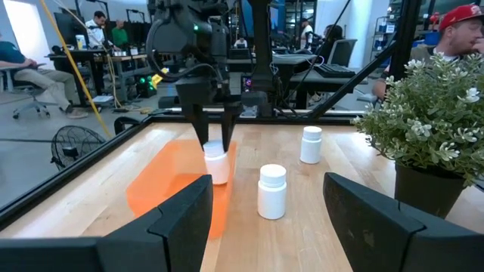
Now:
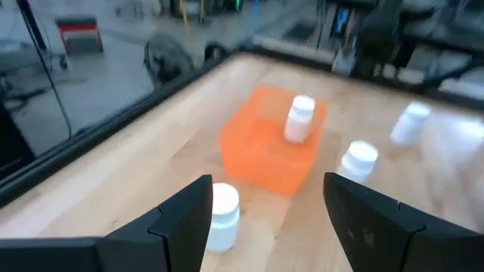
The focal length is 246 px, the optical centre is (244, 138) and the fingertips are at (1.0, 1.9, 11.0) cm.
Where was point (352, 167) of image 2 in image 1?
[267, 186]
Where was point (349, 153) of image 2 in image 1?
[262, 175]
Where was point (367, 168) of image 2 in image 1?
[280, 183]
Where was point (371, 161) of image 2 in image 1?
[281, 174]
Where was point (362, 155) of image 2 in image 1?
[272, 171]
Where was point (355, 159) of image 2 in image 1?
[267, 177]
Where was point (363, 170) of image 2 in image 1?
[277, 185]
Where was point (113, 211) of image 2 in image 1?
out of view
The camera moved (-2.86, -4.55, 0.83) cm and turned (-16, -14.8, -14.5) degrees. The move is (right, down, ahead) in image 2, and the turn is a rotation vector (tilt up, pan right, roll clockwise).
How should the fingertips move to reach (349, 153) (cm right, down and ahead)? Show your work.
Match in image 1: (262, 175)
Lens distortion: small
Without the rotation = (262, 175) rotated by (16, 14.8, 14.5) degrees = (326, 118)
Parallax in y = 118 - 153 = -35 px
Pixels from centre = 118 - 138 = -20 px
Depth = (focal length * move down - pixels from centre * move ahead) / parallax = (246 * (-4.55) - (-20) * 0.83) / (-35) = (-1119.3 - (-16.6)) / (-35) = -1102.7 / (-35) = 31.5 cm
Right of the camera ≈ 13.6 cm
Down from the camera ≈ 1.9 cm
From the fingertips = (right, down, depth) - fingertips = (13.6, 1.9, 31.5) - (1.0, 1.9, 11.0) = (12.6, 0.0, 20.5) cm
Would closing now pinch that exact spot? no
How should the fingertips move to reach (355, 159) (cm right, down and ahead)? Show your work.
Match in image 1: (267, 177)
Lens distortion: small
Without the rotation = (267, 177) rotated by (16, 14.8, 14.5) degrees = (331, 122)
Parallax in y = 122 - 159 = -37 px
Pixels from centre = 122 - 138 = -16 px
Depth = (focal length * move down - pixels from centre * move ahead) / parallax = (246 * (-4.55) - (-16) * 0.83) / (-37) = (-1119.3 - (-13.28)) / (-37) = -1106.02 / (-37) = 29.9 cm
Right of the camera ≈ 13.7 cm
Down from the camera ≈ 2.5 cm
From the fingertips = (right, down, depth) - fingertips = (13.7, 2.5, 29.9) - (1.0, 1.9, 11.0) = (12.7, 0.6, 18.9) cm
Would closing now pinch that exact spot? no
